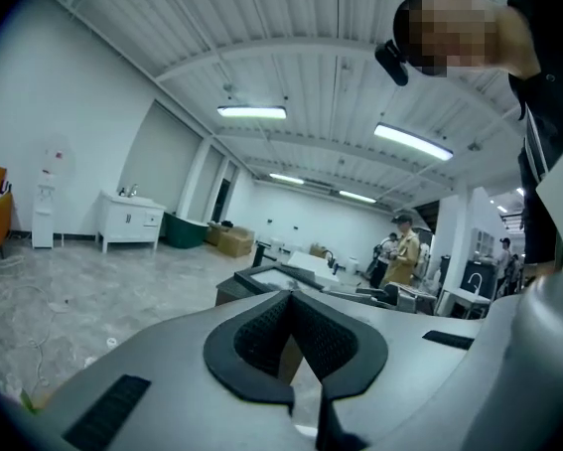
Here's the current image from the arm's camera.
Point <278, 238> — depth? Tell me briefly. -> Maybe 17.2 feet.
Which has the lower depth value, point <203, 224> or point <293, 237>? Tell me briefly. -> The nearer one is point <203, 224>.
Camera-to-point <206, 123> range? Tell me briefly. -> Somewhere near 9.2 feet.
